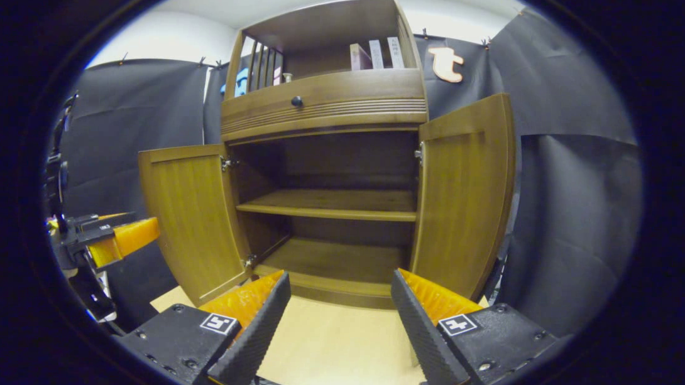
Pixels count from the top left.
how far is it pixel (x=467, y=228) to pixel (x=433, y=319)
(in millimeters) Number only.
155
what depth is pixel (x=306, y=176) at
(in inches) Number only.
33.5
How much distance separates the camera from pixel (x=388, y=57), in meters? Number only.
0.567
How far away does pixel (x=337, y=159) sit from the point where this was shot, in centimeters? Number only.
80.7
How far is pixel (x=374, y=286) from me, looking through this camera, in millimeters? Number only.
547
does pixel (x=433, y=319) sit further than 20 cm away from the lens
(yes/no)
No
